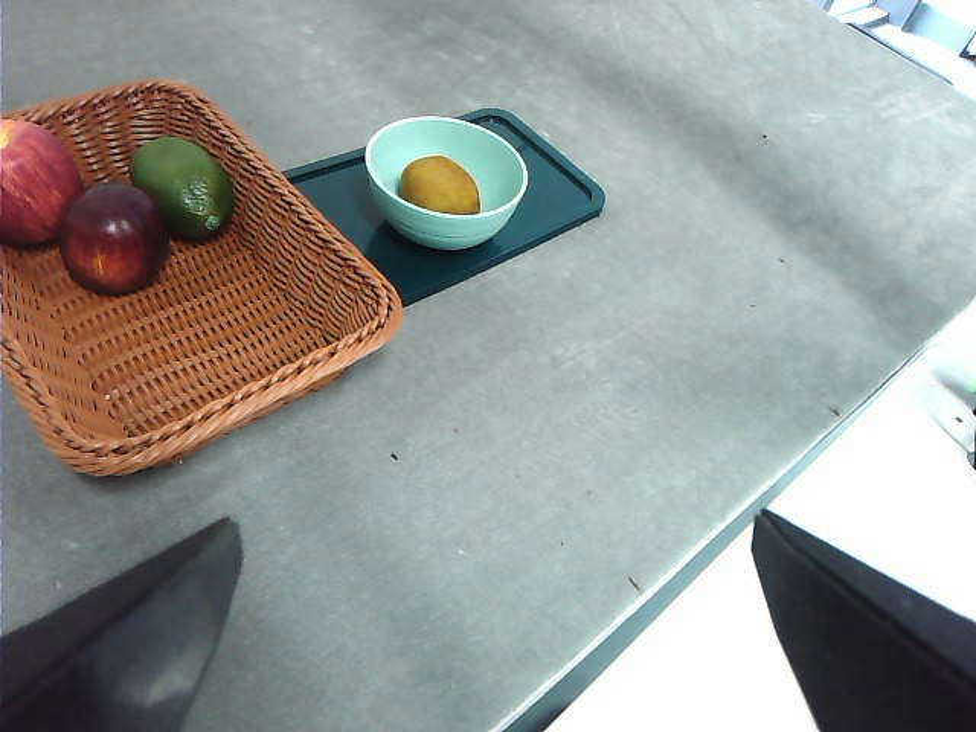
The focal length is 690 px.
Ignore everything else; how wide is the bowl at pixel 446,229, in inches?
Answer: About 4.7 inches
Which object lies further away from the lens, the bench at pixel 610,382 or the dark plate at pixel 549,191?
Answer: The dark plate
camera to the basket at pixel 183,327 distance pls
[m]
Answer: About 0.441 meters
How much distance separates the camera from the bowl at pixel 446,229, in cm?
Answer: About 50.3 centimeters
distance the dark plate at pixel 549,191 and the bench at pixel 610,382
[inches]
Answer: About 8.2 inches
